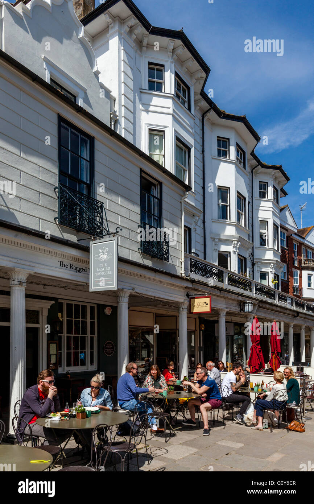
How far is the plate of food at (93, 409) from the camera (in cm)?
723.0
